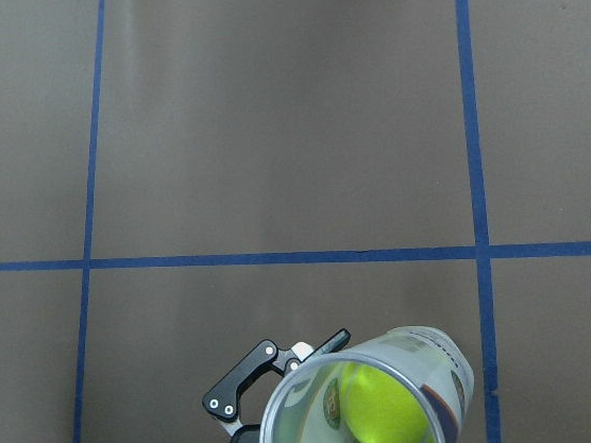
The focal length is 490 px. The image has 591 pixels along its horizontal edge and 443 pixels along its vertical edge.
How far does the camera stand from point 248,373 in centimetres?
31.5

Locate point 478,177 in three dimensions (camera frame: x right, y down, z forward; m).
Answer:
(0.145, -0.034, 0.390)

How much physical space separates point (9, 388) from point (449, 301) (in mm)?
493

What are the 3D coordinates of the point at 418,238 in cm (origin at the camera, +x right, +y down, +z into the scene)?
(10.0, 1.4, 40.2)

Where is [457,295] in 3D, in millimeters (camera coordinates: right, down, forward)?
(126, 58, 385)

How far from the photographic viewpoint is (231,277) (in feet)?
1.516

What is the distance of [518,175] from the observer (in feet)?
1.244

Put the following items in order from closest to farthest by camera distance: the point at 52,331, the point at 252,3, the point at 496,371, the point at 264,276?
the point at 496,371
the point at 264,276
the point at 252,3
the point at 52,331

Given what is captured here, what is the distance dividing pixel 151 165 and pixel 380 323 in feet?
0.936

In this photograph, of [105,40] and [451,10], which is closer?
[451,10]

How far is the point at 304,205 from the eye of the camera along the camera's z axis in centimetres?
44.3

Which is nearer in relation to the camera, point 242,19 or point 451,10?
point 451,10

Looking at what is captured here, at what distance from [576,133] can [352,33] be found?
0.205 m

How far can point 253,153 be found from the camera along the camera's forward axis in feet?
1.541

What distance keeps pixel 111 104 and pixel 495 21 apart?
0.400 meters

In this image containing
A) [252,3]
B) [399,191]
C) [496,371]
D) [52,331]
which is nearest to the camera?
[496,371]

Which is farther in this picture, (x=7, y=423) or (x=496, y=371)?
(x=7, y=423)

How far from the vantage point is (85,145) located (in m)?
0.553

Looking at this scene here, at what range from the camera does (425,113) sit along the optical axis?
1.352 feet

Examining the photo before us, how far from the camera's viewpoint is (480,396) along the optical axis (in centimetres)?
37.0

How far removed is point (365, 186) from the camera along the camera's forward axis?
424mm

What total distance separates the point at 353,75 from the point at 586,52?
181 millimetres

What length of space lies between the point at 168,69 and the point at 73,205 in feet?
0.614
